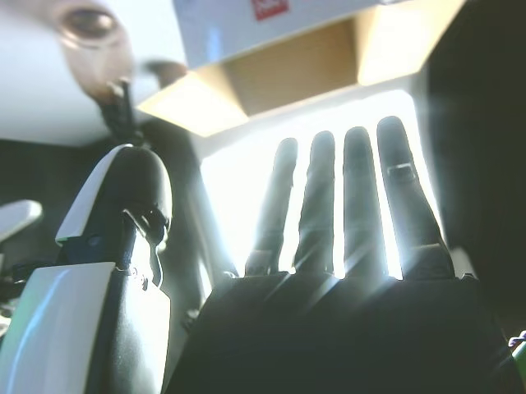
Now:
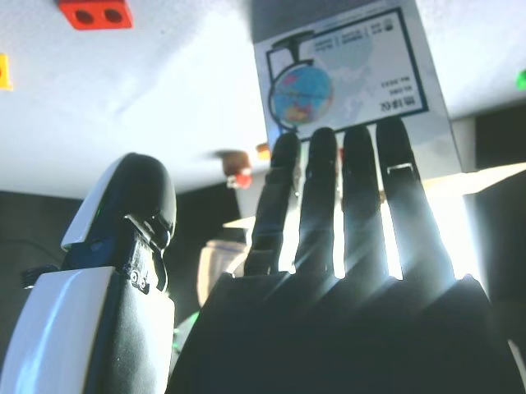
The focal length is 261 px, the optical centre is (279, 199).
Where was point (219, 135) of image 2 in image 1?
[145, 38]
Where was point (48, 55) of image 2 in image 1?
out of view
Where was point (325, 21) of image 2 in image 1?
out of view
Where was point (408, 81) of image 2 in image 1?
out of view
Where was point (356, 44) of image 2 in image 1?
out of view
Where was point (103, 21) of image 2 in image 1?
out of view
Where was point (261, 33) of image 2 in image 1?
out of view
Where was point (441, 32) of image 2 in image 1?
out of view
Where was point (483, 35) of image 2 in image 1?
out of view
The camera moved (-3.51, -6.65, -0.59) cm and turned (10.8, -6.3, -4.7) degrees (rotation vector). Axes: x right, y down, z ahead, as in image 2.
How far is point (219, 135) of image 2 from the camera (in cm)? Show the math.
Same point in image 1: (145, 38)
Lens distortion: too large to triangulate
Depth by eye ≈ 41.7 cm
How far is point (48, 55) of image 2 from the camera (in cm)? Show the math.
Same point in image 1: out of view, so can't triangulate
Depth by eye ≈ 20.5 cm
